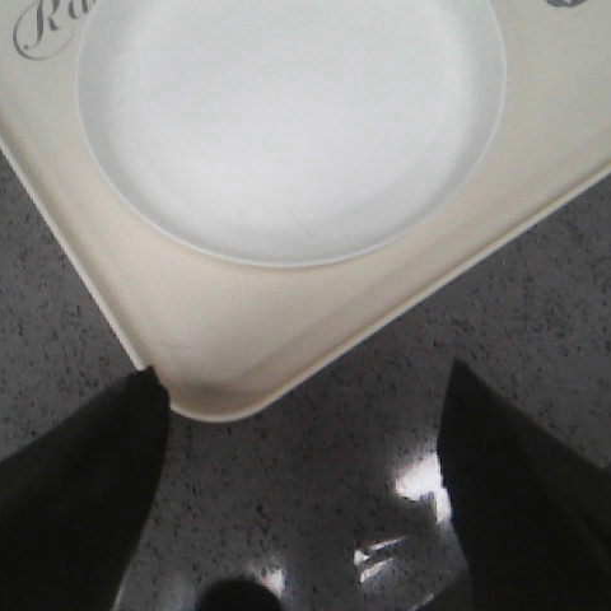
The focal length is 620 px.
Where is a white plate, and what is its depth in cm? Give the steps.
Position in the image: (279, 133)
Endpoints: (85, 133), (491, 133)
Apparent size = 491 − 85 = 406 px
Actual size ≈ 17.6 cm
Depth = focal length × actual size ÷ apparent size = 620 × 17.6 ÷ 406 = 26.9 cm
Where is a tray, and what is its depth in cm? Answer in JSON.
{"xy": [606, 75], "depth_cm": 28.9}
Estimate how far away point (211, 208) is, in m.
0.276
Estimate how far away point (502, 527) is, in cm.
9.3
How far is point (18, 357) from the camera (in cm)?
26.3
